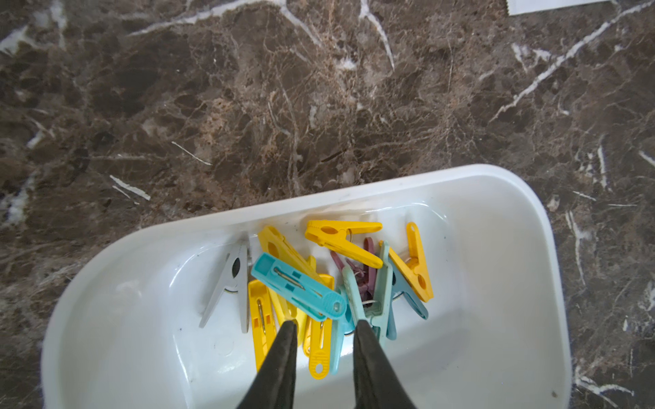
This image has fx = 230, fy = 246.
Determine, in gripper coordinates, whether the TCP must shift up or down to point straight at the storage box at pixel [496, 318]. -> down
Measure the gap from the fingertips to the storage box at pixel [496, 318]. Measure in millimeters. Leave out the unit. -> 151
